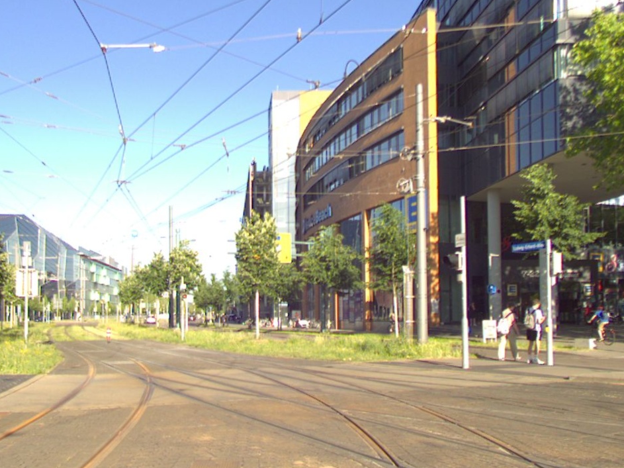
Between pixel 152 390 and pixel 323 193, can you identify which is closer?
pixel 152 390

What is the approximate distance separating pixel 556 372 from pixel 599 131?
19.6 metres

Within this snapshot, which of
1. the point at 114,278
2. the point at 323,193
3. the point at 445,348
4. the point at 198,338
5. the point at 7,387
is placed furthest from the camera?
the point at 114,278

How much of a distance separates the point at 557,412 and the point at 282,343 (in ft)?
63.7

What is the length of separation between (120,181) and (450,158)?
3714 cm

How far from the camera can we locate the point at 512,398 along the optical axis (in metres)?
10.7

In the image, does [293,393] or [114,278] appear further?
[114,278]

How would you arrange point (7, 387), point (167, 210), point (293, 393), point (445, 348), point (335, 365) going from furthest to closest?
point (167, 210) > point (445, 348) > point (335, 365) > point (7, 387) > point (293, 393)

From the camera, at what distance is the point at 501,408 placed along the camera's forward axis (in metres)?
9.47

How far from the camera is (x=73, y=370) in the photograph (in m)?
16.5

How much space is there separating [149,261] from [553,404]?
150ft

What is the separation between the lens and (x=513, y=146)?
43450mm

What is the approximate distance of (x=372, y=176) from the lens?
58.1 meters

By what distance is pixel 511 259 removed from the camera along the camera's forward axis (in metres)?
51.1

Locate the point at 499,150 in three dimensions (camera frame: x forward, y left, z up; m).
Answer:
(46.08, -11.80, 5.12)

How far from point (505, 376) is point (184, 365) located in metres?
8.39

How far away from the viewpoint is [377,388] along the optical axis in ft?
39.2

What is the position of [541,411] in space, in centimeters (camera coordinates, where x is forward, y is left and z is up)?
(935, -303, -233)

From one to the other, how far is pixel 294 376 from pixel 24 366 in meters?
7.32

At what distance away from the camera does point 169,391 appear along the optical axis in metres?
11.7

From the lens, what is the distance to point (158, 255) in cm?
5325

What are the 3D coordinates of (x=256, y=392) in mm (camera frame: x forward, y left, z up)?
(11569, 986, -2726)
